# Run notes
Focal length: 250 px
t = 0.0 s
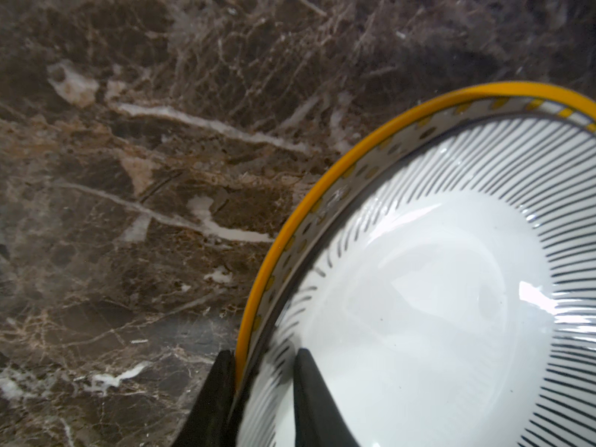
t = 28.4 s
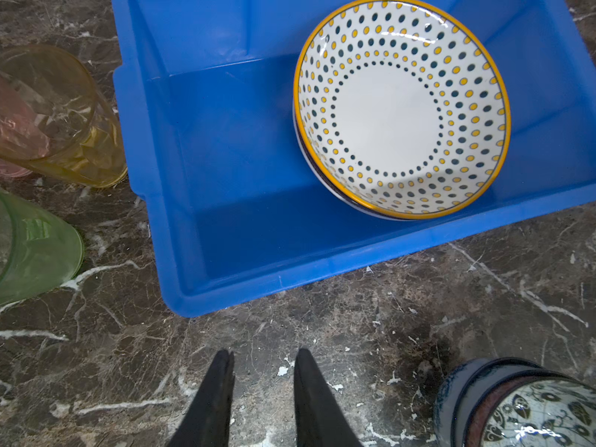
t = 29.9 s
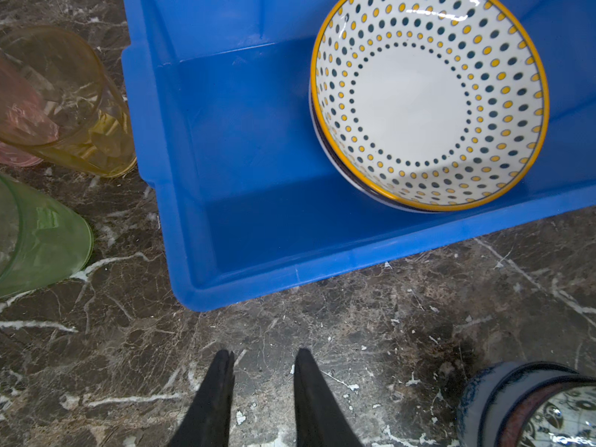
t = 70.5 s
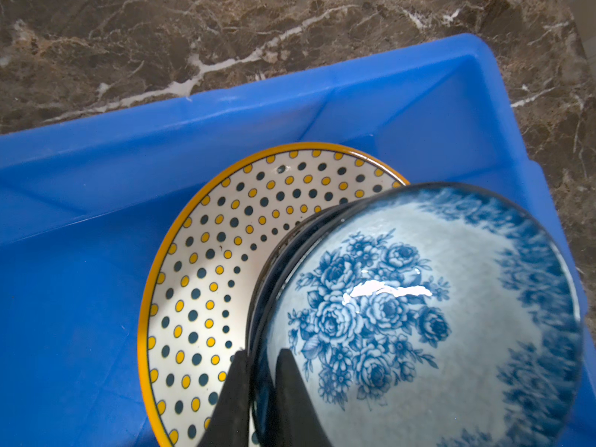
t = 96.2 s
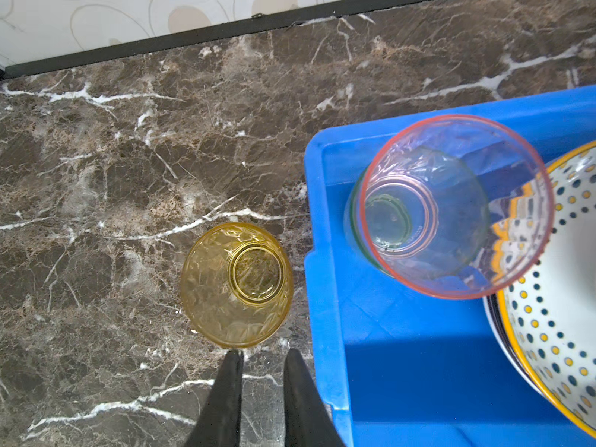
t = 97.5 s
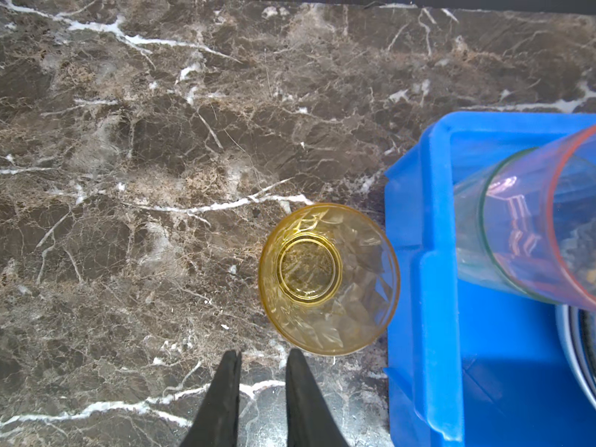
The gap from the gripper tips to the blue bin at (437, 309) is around 107 millimeters.
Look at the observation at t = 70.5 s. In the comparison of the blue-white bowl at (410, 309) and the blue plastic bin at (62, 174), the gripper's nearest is the blue-white bowl.
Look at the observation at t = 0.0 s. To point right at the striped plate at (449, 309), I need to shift 91 millimeters to the right and 0 millimeters up.
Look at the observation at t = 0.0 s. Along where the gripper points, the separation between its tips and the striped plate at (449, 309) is 27 millimeters.
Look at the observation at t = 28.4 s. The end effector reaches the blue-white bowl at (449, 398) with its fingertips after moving 155 millimeters to the right, 123 millimeters down and 60 millimeters forward.
